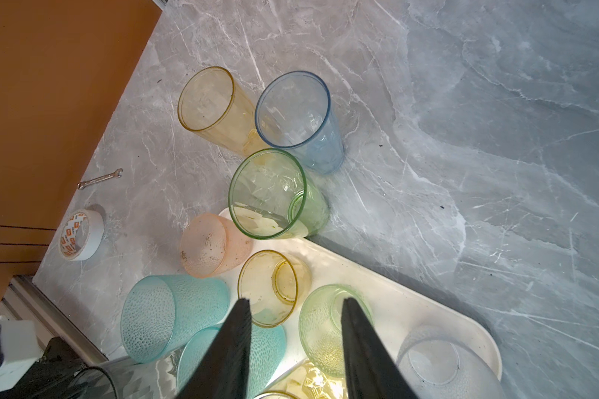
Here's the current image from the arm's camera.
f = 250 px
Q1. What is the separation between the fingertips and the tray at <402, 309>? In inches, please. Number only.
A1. 10

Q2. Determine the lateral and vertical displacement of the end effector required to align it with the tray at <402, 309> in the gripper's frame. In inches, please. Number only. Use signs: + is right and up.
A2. (5, -7)

